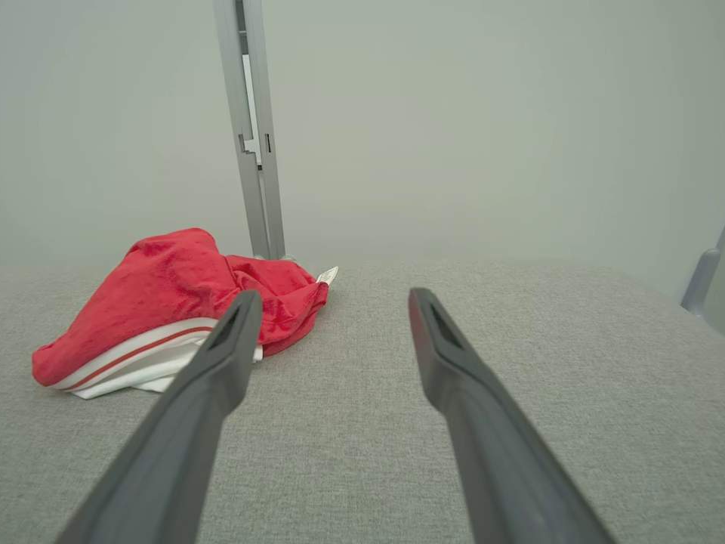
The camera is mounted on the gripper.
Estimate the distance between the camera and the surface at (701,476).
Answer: Approximately 9.5 inches.
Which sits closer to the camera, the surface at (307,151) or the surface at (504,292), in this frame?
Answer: The surface at (504,292) is closest.
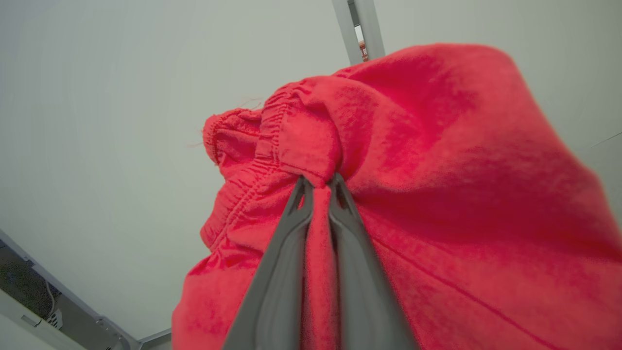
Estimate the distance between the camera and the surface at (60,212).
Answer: Approximately 23.7 inches.
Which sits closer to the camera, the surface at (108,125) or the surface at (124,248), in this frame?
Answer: The surface at (108,125) is closest.
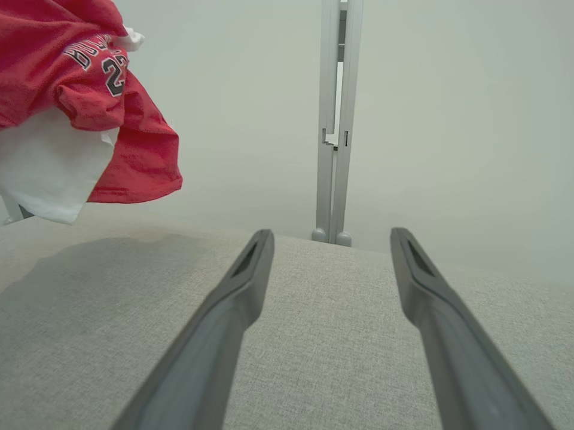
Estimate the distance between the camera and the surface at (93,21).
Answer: Approximately 11.5 inches.
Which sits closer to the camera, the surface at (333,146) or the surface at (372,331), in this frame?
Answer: The surface at (372,331) is closest.
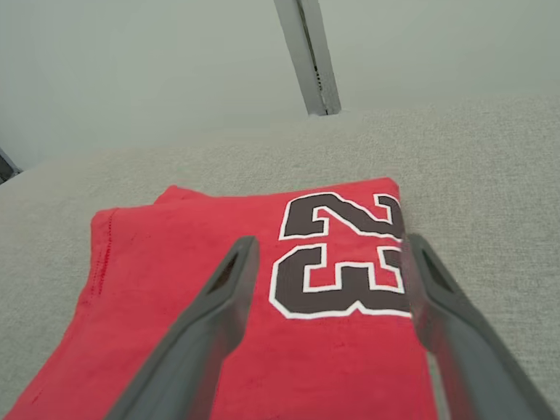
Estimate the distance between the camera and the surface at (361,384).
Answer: Approximately 5.8 inches.
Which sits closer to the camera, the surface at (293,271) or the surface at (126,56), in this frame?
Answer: The surface at (293,271) is closest.
